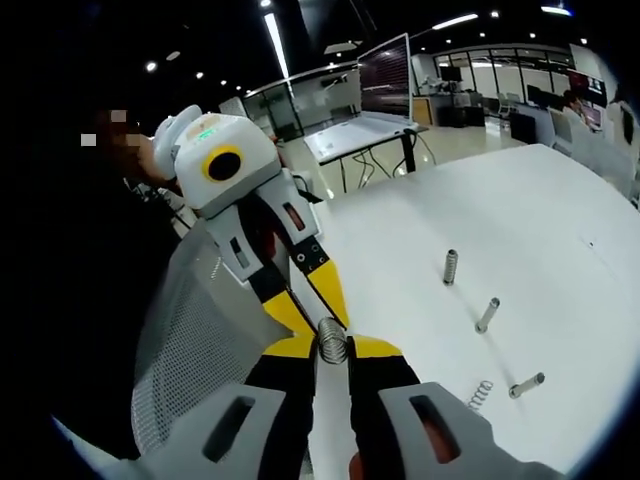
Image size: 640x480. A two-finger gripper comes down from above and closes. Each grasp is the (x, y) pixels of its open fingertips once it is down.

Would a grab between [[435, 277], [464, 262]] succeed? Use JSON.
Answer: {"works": true}

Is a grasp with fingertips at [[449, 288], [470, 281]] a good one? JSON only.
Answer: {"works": false, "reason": "misses"}

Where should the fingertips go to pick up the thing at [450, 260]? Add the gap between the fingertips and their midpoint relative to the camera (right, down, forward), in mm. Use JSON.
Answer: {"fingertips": [[437, 267], [463, 271]], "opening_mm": 37, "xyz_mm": [163, 33, 247]}

